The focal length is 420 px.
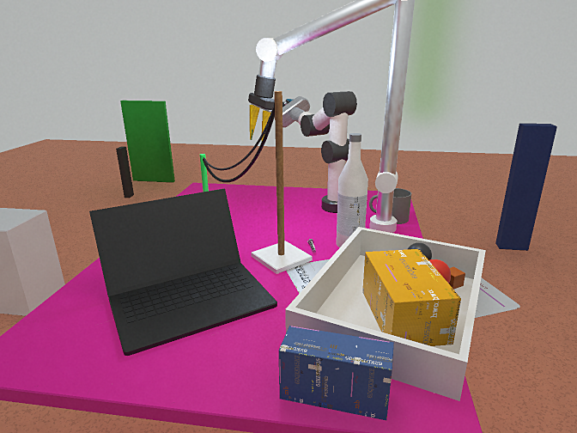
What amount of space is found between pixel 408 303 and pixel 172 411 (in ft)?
1.349

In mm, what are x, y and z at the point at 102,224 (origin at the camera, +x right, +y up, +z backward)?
(-397, -17, -897)

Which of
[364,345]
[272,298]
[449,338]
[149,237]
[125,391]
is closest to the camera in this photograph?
[364,345]

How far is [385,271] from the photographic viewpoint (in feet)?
2.603

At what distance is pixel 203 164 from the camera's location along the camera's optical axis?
130.4cm

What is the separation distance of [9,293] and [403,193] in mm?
1922

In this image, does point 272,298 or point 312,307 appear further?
point 272,298

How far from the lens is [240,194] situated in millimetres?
1526

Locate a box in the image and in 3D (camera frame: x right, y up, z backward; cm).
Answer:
[410,296], at (21.1, -13.8, -71.1)

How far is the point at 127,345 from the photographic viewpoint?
0.743 meters

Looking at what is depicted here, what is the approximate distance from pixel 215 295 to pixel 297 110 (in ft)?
2.739

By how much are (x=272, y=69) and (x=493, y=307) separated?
0.811m

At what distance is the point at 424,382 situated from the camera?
2.121ft

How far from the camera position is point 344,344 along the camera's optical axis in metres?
0.612

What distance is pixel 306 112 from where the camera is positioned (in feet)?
4.729

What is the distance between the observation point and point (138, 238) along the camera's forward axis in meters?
0.926

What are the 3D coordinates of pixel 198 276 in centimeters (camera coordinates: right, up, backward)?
(-20.6, -13.7, -96.1)

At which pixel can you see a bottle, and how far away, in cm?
(351,192), 104.2 cm

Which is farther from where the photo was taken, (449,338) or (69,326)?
(69,326)

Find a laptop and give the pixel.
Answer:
(173, 269)
